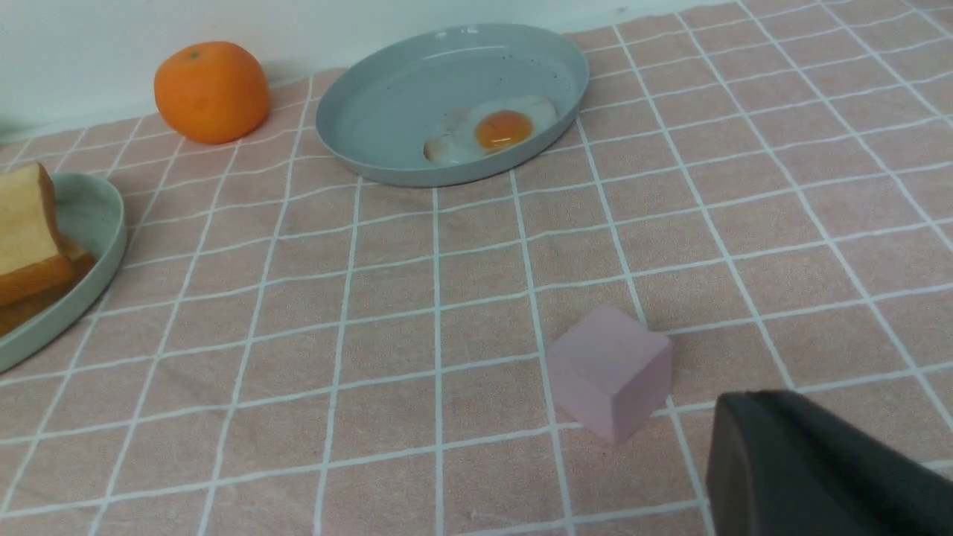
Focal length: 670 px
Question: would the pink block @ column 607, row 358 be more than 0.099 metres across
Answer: No.

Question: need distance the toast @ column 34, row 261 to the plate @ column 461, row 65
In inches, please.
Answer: 12.3 inches.

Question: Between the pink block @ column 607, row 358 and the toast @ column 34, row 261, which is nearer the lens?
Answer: The pink block.

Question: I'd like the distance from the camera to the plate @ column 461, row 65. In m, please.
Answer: 0.518 metres.

